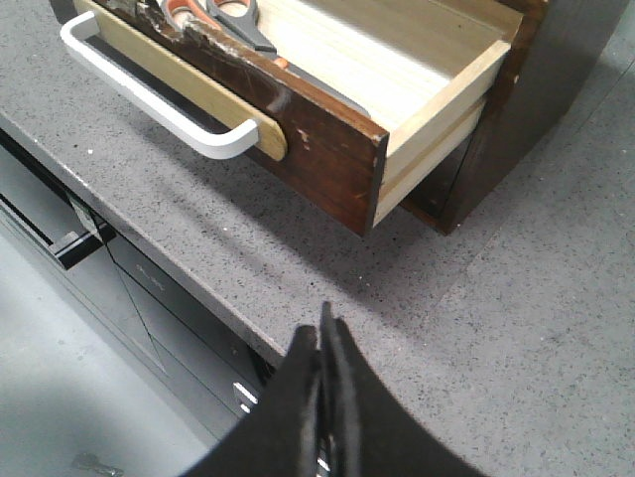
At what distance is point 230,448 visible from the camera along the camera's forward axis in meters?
0.068

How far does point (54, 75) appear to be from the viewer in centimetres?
52.3

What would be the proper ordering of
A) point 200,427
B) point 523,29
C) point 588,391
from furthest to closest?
point 200,427
point 588,391
point 523,29

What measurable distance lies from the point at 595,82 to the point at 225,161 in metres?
0.442

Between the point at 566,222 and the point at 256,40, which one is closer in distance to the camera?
the point at 256,40

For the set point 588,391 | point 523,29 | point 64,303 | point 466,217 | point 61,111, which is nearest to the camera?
point 523,29

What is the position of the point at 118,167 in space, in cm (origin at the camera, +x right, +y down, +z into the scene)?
(-18.0, -5.5, 45.2)

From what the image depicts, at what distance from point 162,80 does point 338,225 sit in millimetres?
185

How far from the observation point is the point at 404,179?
0.282 metres

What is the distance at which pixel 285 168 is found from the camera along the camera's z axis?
0.970 ft

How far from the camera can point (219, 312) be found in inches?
15.50

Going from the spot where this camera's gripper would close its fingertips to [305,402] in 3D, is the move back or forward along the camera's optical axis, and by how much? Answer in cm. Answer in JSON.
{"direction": "back", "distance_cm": 3.7}

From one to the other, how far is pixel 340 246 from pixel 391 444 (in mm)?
345

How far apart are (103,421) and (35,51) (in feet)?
2.856

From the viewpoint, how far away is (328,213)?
29.3 centimetres

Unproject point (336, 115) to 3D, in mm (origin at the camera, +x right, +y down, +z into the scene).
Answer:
(11, -53, 232)

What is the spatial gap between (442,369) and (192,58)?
0.266 m

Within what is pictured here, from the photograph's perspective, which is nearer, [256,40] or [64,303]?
[256,40]

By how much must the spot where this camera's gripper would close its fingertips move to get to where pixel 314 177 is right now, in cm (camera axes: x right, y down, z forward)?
(-0.3, -6.0, 16.3)

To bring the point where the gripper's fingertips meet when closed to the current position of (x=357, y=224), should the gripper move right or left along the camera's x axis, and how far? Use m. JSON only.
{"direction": "right", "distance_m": 0.022}

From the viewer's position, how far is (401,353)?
35.7 cm

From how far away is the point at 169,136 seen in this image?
1.574 ft

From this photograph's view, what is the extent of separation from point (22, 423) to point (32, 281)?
0.381m

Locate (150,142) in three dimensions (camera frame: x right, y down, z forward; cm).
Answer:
(-15.8, -8.1, 47.4)

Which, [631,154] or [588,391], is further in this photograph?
[631,154]

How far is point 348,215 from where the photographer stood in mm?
278

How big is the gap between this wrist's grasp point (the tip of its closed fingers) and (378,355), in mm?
250
